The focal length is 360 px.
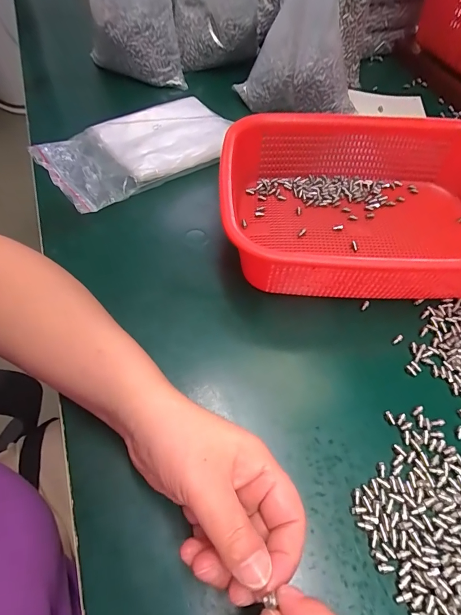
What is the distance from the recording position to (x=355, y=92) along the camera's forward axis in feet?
1.779

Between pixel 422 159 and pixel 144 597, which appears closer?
pixel 144 597

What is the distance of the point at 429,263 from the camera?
0.267 meters

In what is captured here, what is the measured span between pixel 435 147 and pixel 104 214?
0.357m

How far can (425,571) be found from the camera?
0.711ft

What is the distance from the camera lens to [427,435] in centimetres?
26.4

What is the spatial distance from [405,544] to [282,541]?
0.096 metres

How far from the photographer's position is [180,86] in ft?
1.909

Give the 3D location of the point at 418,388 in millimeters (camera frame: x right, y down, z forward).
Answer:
(149, 64, 286)

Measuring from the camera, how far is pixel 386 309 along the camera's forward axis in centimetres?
32.7

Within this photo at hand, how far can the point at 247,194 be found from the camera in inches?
16.17

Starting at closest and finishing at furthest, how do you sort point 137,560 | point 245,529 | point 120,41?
point 245,529 → point 137,560 → point 120,41

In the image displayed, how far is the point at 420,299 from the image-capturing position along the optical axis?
33.1 centimetres

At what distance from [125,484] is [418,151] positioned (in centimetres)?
42.3

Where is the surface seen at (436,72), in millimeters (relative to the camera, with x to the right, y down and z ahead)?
(306, -349, 534)

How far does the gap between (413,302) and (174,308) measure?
8.84 inches

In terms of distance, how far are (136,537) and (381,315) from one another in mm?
258

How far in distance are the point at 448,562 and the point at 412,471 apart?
2.07 inches

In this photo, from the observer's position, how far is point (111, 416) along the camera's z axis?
0.224 m

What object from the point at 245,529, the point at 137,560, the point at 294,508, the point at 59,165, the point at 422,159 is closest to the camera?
the point at 245,529

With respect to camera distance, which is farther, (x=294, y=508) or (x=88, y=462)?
(x=88, y=462)

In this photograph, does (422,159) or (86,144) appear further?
(86,144)

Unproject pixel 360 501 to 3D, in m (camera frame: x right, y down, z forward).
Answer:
(0.087, 0.129, 0.239)
